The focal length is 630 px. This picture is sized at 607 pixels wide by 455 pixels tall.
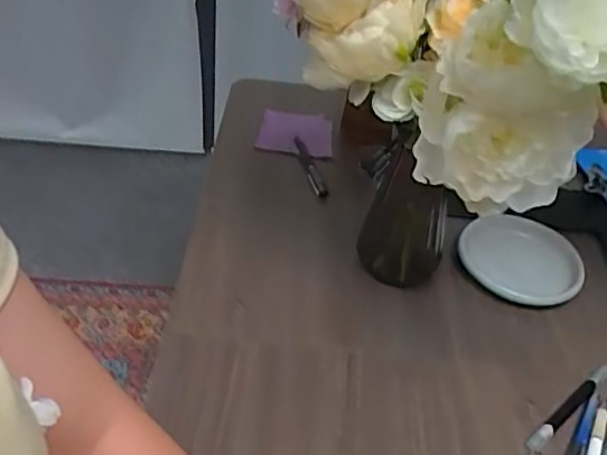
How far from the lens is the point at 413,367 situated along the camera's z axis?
657 mm

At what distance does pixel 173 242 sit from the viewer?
6.595ft

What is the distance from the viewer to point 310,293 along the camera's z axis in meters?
0.72

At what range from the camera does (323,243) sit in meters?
0.80

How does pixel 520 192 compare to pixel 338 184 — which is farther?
pixel 338 184

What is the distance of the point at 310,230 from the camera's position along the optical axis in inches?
32.22

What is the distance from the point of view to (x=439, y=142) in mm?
499

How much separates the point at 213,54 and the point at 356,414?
1410mm

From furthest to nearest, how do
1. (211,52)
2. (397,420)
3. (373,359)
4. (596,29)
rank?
(211,52) > (373,359) > (397,420) > (596,29)

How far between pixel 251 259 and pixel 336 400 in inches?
8.41

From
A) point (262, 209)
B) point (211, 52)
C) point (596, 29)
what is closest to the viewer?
point (596, 29)

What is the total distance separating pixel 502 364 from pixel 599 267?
0.806 ft

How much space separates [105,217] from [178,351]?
1511 mm

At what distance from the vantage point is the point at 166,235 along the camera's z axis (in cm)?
202.5

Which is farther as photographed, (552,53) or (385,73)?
(385,73)

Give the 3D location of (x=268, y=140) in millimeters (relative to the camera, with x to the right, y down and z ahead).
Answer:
(-53, -130, 944)

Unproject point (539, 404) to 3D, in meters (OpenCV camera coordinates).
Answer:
(0.237, 0.177, 0.631)

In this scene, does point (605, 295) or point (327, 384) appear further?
point (605, 295)

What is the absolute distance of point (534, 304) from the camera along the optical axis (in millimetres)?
743

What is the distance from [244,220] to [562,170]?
430mm

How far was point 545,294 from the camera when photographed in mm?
744

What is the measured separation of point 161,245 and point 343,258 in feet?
4.37

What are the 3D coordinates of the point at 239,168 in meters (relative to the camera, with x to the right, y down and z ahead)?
(-0.092, -0.084, 0.894)
